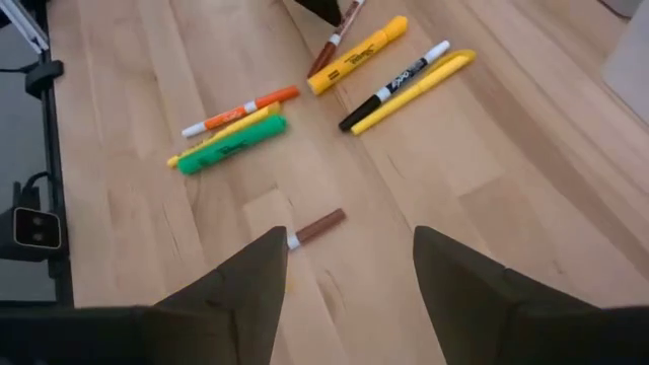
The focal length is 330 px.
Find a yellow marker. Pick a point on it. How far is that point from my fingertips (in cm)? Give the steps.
Where the fingertips would meet: pixel (353, 240), depth: about 10.9 cm
Yellow marker: pixel (451, 62), depth: about 31.0 cm
Ahead = object depth - fingertip depth = 31.0 - 10.9 = 20.1 cm
Right of the fingertips: about 11.2 cm
Down from the fingertips: about -13.4 cm
Total distance = sqrt(ahead^2 + right^2 + down^2) = sqrt(20.1^2 + 11.2^2 + (-13.4)^2) = 26.6 cm
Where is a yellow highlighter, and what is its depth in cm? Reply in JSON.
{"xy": [274, 107], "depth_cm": 34.3}
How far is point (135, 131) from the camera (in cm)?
38.9
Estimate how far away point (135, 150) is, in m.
0.379
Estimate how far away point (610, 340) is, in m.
0.043
